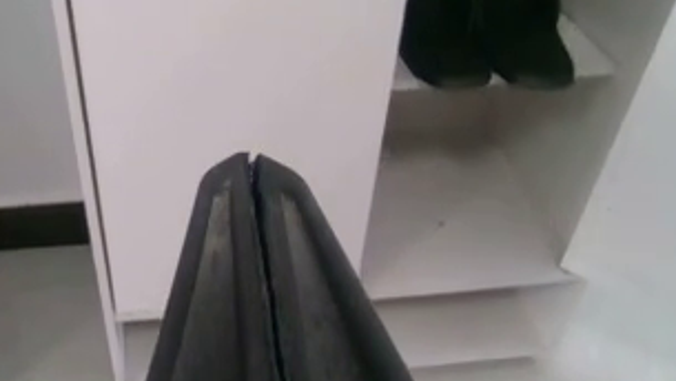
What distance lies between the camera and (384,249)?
81.3 cm

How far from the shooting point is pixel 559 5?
2.478ft

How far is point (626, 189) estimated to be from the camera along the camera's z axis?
2.415 feet

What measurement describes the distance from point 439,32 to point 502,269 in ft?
0.847

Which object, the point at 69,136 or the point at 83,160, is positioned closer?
the point at 83,160

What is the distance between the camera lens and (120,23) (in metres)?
0.516

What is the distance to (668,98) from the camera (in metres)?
0.680

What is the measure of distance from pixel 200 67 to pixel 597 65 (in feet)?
1.258

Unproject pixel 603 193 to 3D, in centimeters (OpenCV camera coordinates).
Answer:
(24.4, 0.4, 75.0)

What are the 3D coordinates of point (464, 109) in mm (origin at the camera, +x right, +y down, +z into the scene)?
(152, -102, 973)

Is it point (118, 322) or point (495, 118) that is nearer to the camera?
point (118, 322)

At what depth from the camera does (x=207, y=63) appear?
1.822 ft

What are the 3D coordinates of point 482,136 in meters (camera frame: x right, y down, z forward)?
(0.173, -0.067, 0.969)

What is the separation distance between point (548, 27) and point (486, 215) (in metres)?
0.226

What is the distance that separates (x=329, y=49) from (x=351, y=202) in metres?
0.159

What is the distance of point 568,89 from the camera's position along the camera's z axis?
80.7 cm

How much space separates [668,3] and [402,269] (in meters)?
0.337

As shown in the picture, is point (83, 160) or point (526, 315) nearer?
point (83, 160)

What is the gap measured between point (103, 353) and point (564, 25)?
2.009 ft

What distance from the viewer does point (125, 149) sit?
584mm

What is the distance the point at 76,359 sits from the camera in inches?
32.10
